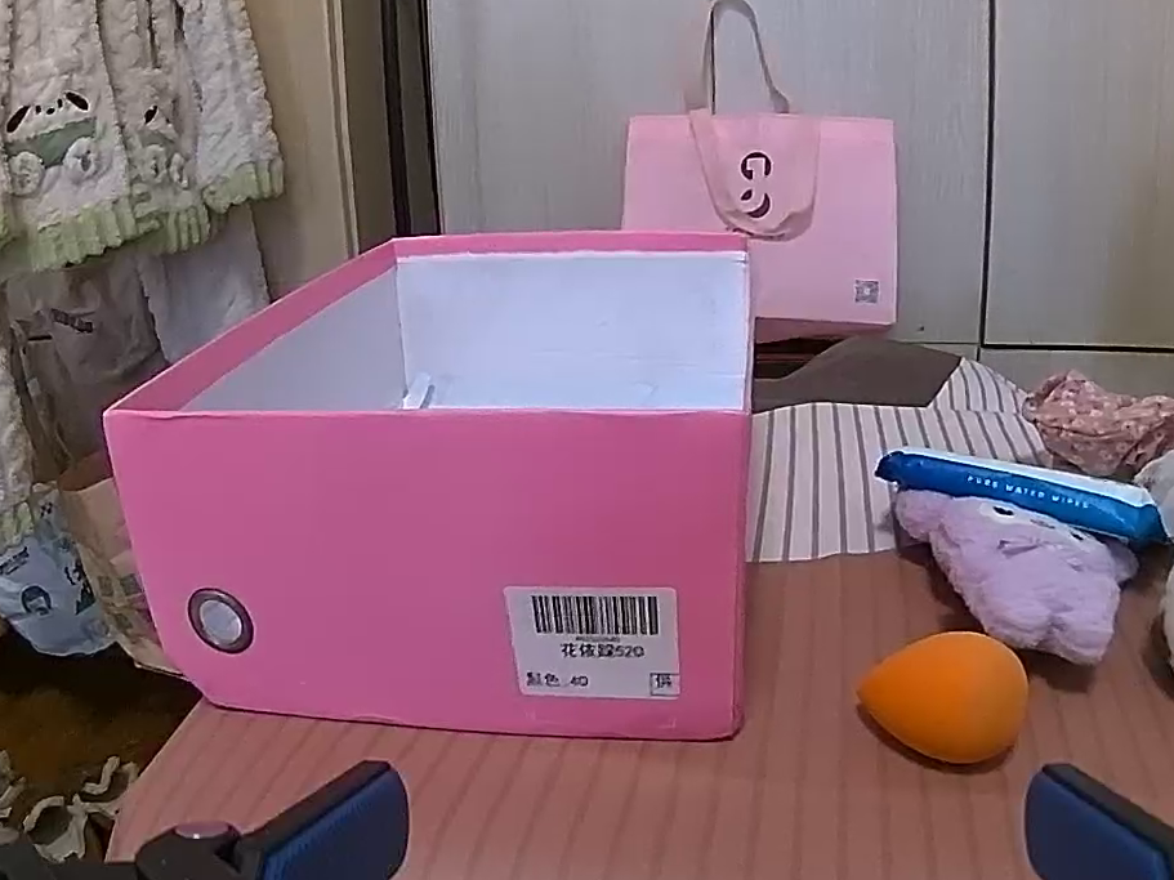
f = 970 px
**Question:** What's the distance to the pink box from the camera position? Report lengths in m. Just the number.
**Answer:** 0.270

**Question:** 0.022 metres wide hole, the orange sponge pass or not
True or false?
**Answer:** false

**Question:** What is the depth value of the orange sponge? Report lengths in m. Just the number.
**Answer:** 0.275

